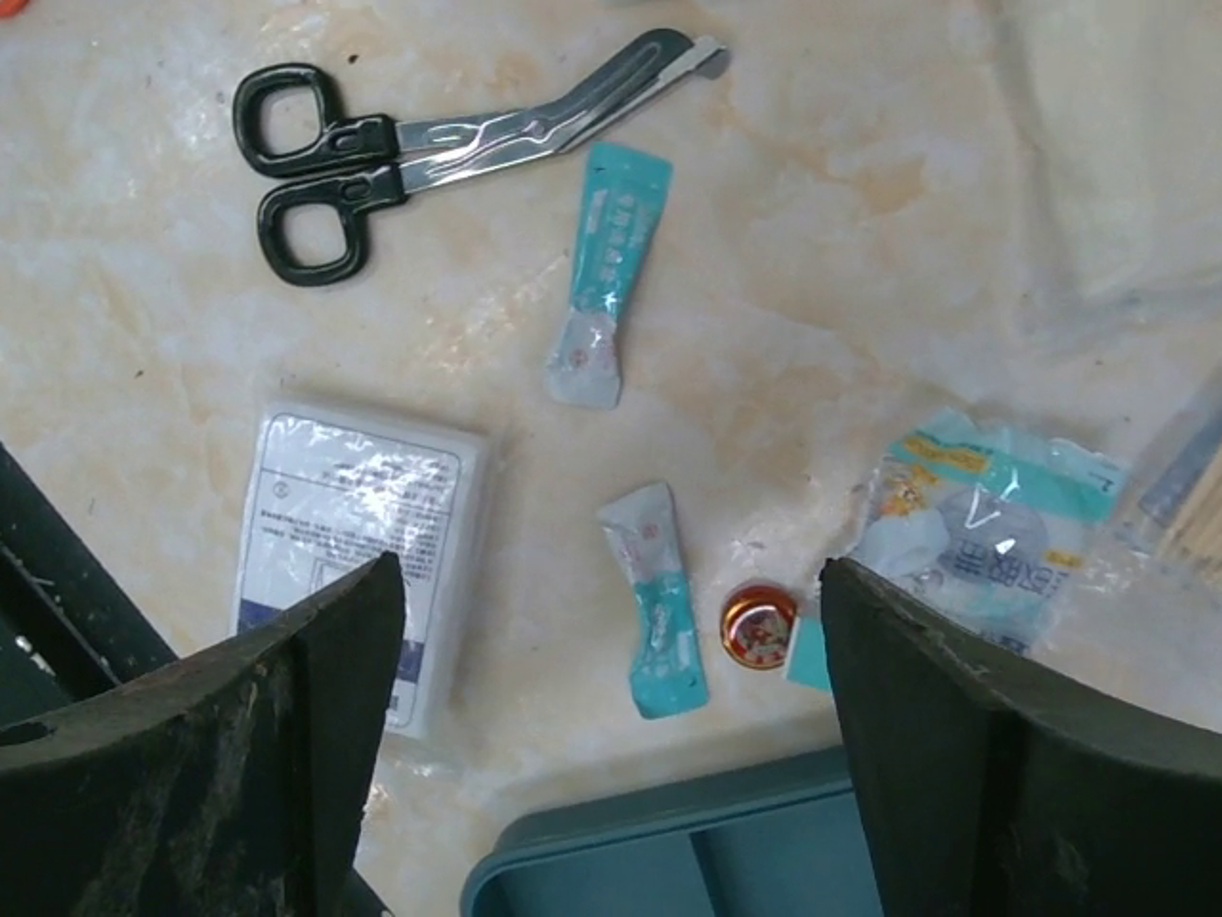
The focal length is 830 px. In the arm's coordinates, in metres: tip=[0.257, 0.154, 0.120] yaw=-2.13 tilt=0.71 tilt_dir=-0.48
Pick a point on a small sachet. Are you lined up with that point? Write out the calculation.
Small sachet: pixel (657, 591)
Where the gripper would land if lowered straight down: (639, 474)
Offset right in the picture ≈ 0.006 m
Offset up in the picture ≈ -0.035 m
Picture right, in the arm's axes = (cos(yaw), sin(yaw)) = (cos(-2.13), sin(-2.13)) = (-0.531, -0.848)
Picture up, in the arm's axes = (-sin(yaw), cos(yaw)) = (0.848, -0.531)
Move = offset right × picture right + offset up × picture up = 0.006 × (-0.531, -0.848) + (-0.035) × (0.848, -0.531) = (-0.033, 0.013) m
Target = tip + move = (0.257, 0.154) + (-0.033, 0.013) = (0.224, 0.167) m
Distance to move = √((-0.033)² + 0.013²) = 0.035 m
Lined up (within 0.02 m)? 0.035 ≥ 0.02, so no
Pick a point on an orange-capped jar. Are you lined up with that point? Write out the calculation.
Orange-capped jar: pixel (758, 627)
Where the gripper would land if lowered straight down: (639, 474)
Offset right in the picture ≈ 0.038 m
Offset up in the picture ≈ -0.046 m
Picture right, in the arm's axes = (cos(yaw), sin(yaw)) = (cos(-2.13), sin(-2.13)) = (-0.531, -0.848)
Picture up, in the arm's axes = (-sin(yaw), cos(yaw)) = (0.848, -0.531)
Move = offset right × picture right + offset up × picture up = 0.038 × (-0.531, -0.848) + (-0.046) × (0.848, -0.531) = (-0.059, -0.008) m
Target = tip + move = (0.257, 0.154) + (-0.059, -0.008) = (0.198, 0.146) m
Distance to move = √((-0.059)² + (-0.008)²) = 0.060 m
Lined up (within 0.02 m)? 0.060 ≥ 0.02, so no
